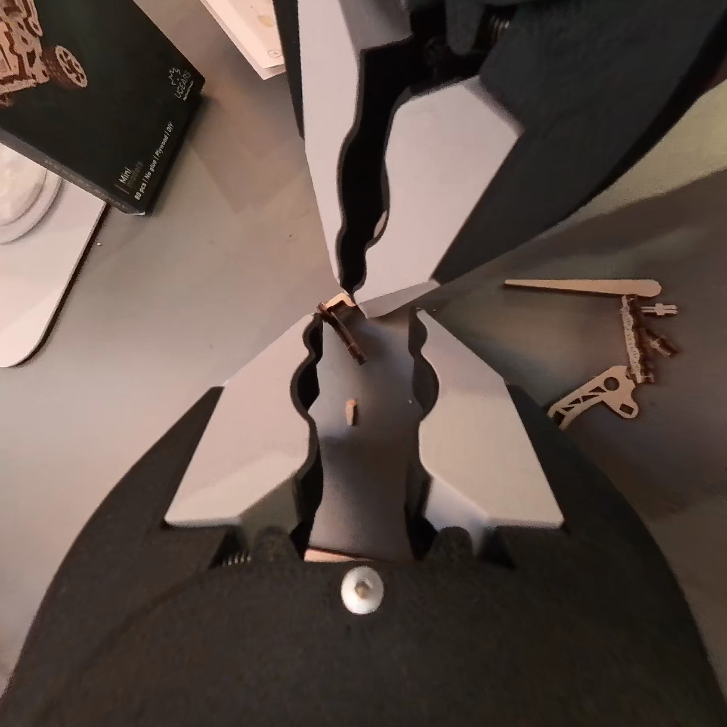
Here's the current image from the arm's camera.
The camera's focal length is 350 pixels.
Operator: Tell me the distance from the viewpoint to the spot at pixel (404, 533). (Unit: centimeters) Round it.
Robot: 14 cm
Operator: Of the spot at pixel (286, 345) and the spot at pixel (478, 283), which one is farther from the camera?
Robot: the spot at pixel (478, 283)
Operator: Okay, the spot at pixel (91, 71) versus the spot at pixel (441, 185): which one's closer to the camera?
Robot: the spot at pixel (441, 185)
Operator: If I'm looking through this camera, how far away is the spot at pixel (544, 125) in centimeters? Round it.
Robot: 5 cm
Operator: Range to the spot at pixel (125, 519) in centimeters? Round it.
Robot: 6 cm
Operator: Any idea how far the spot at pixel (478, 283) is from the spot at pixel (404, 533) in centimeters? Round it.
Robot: 11 cm
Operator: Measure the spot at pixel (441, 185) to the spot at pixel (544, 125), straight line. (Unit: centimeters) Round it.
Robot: 2 cm
